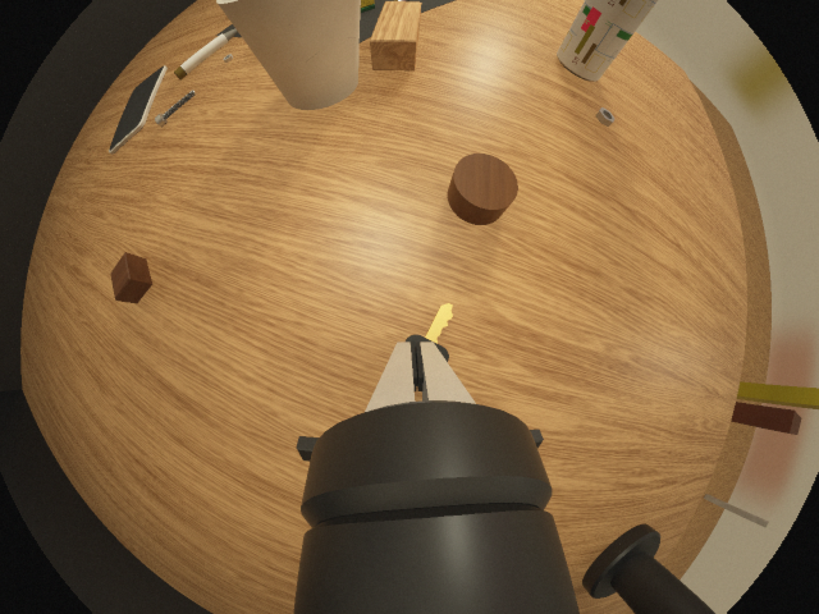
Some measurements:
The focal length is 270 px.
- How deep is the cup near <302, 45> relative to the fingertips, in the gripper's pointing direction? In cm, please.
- 4.3 cm in the pointing direction.
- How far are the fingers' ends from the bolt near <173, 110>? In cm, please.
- Estimated at 32.3 cm.
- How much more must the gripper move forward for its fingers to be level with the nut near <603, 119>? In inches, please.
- 4.1 in from the fingertips.
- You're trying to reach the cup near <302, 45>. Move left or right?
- I'm going with left.
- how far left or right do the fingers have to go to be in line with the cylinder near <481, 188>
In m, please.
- 0.036 m right, more or less.
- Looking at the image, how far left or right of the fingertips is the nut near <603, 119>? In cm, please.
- Maybe 17.2 cm right.
